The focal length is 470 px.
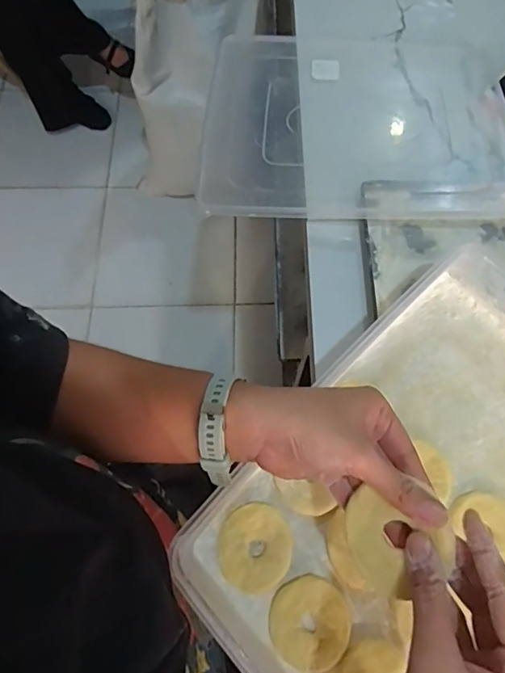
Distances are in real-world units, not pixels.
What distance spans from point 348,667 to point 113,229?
4.272 ft

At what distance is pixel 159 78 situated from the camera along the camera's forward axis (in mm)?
1089

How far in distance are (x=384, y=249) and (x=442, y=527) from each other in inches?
11.72

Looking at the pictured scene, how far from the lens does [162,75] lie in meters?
1.090

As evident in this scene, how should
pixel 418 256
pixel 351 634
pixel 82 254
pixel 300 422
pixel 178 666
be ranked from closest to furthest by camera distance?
pixel 178 666 < pixel 300 422 < pixel 351 634 < pixel 418 256 < pixel 82 254

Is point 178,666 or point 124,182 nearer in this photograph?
point 178,666

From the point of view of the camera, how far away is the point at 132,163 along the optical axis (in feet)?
4.803

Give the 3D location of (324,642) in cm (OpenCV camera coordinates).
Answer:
(5.5, 21.9, 37.0)

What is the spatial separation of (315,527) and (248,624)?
3.24 inches

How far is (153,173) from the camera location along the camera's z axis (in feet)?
4.765

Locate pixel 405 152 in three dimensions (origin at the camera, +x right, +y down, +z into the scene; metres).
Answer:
(0.179, -0.216, 0.515)

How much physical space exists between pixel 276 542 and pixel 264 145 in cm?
40.5

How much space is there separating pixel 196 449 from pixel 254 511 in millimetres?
112

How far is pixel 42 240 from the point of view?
147.7 cm

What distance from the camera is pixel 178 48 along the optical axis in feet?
3.394

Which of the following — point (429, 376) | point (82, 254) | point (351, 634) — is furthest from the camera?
point (82, 254)

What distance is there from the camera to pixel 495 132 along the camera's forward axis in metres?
0.519

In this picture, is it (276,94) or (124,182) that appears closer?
(276,94)

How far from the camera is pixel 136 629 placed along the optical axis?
0.218 metres

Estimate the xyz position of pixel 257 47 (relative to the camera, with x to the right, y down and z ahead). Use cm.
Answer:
(0.7, -38.3, 58.1)

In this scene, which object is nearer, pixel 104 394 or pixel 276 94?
pixel 104 394

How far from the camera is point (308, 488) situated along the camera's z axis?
1.304 feet

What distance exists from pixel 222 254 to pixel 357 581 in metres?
1.076
